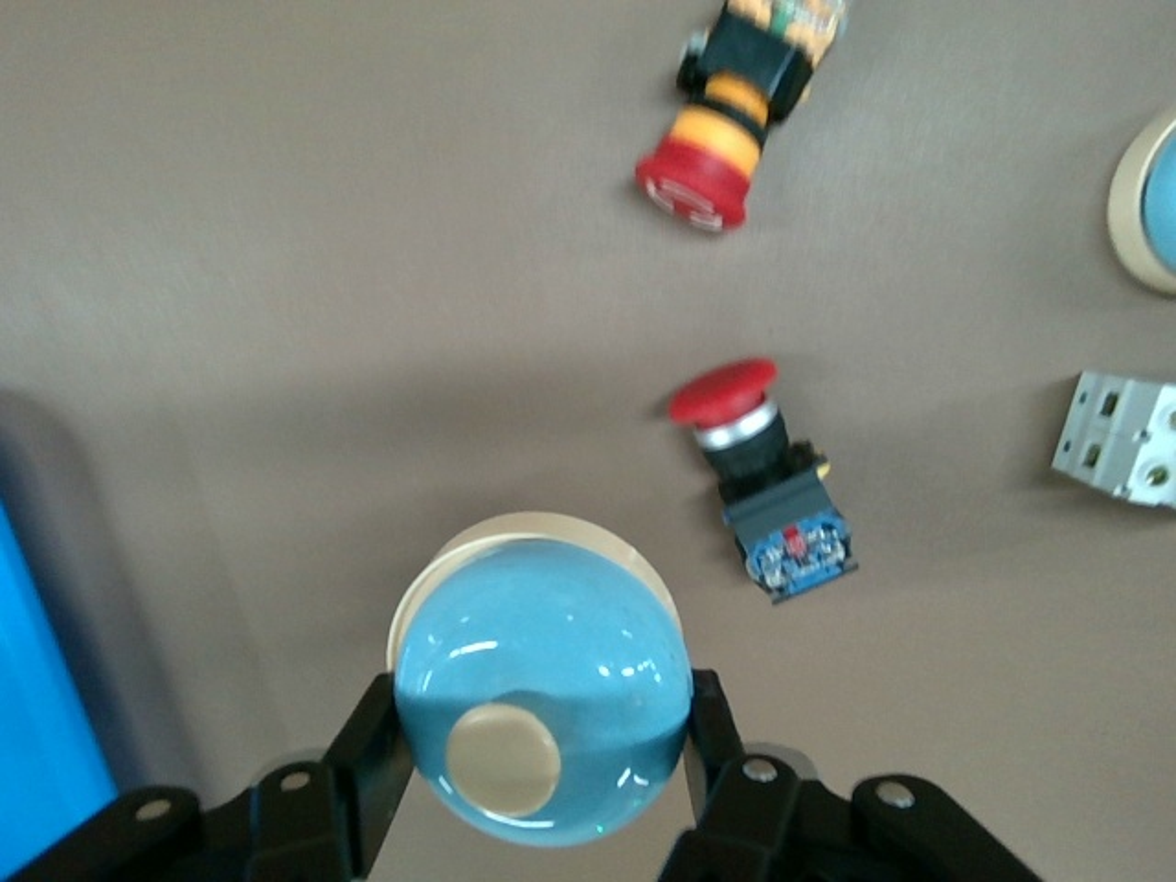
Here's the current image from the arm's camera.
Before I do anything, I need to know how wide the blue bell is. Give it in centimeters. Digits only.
5.4
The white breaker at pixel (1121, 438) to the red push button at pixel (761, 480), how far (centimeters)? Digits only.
11.0
